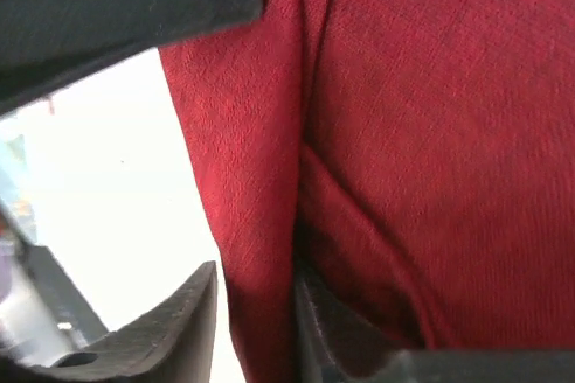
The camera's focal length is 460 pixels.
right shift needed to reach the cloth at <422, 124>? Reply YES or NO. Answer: YES
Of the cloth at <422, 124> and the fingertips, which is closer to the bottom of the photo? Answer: the fingertips
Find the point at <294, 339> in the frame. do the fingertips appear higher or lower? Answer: higher
